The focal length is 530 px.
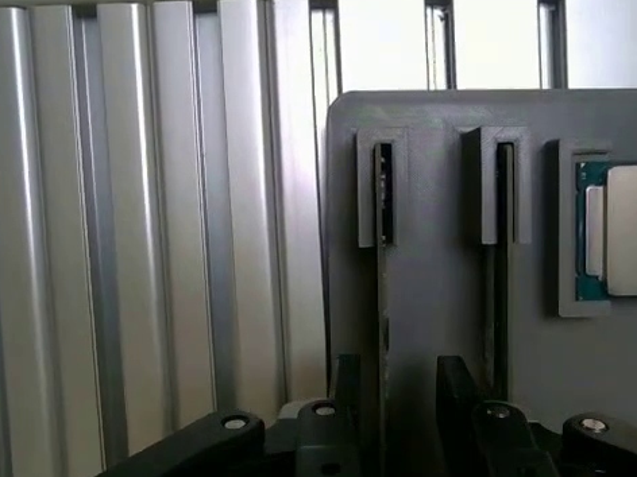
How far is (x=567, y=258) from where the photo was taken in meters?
0.165

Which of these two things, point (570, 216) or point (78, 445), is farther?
point (78, 445)

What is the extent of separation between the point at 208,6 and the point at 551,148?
128mm

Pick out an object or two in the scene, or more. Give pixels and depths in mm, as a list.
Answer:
- grey holder block [439, 295]: 178 mm
- ram [382, 295]: 162 mm

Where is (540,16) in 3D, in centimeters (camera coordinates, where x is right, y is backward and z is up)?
(7.9, -18.1, 7.9)

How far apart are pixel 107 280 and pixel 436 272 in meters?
0.116

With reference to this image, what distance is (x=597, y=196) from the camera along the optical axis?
16.0cm

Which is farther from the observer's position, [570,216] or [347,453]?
[570,216]

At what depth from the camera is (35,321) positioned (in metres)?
0.193

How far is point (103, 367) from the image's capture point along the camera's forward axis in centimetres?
19.5

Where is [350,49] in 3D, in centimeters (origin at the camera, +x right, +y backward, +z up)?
(1.1, -18.2, 6.6)

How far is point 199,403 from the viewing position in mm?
194

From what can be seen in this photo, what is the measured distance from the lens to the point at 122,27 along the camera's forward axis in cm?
18.6

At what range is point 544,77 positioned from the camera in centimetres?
18.2

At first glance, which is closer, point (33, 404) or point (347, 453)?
point (347, 453)

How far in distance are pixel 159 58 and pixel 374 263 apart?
103 mm

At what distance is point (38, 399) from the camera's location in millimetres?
195

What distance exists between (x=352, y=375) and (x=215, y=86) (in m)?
0.113
